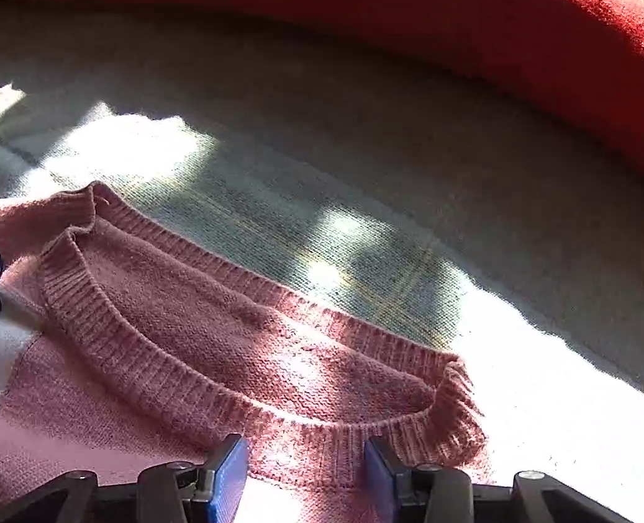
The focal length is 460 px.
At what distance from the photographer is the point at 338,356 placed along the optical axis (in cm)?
18.0

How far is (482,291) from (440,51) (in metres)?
0.19

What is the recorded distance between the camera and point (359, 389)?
0.17 meters

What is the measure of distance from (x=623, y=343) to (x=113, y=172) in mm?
306

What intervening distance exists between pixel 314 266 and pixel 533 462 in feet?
0.43

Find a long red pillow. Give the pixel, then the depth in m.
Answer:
[448, 20], 0.286 m

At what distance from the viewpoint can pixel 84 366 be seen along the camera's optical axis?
0.17 meters

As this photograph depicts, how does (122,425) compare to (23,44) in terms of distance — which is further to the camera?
(23,44)

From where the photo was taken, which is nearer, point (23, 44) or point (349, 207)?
point (349, 207)

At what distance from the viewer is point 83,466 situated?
0.13 meters

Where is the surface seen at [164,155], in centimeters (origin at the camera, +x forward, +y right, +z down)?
(26.8, -9.5, -6.8)

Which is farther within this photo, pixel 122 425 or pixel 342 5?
pixel 342 5

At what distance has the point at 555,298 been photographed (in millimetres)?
217

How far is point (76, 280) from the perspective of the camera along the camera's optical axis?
0.634ft

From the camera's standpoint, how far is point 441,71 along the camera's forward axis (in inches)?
13.16

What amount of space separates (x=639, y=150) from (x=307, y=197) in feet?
0.78

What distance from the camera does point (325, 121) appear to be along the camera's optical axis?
0.29m

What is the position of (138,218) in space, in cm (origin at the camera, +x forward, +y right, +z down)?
(22.5, -9.3, -2.5)
